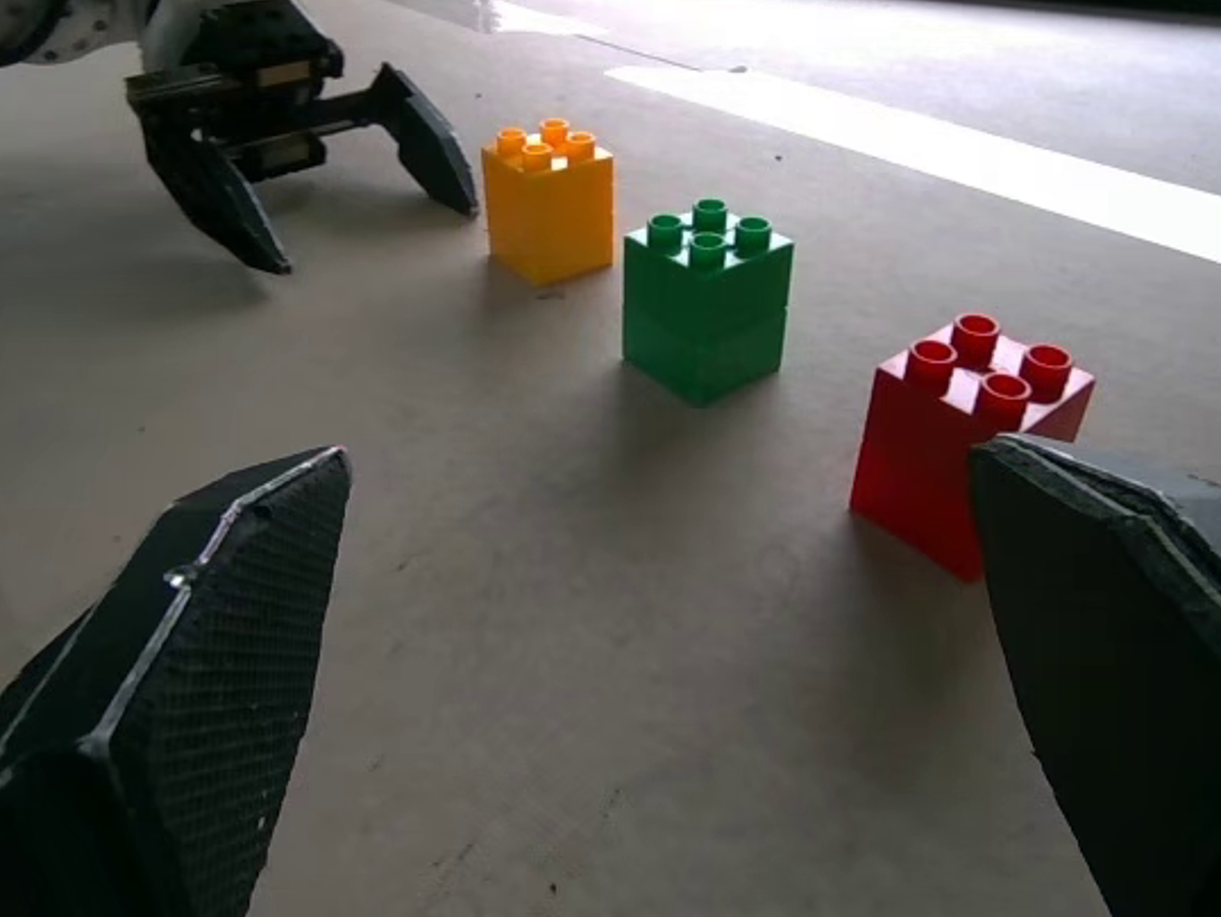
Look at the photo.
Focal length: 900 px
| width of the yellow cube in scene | 1.7 inches. |
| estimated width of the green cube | 1.7 inches. |
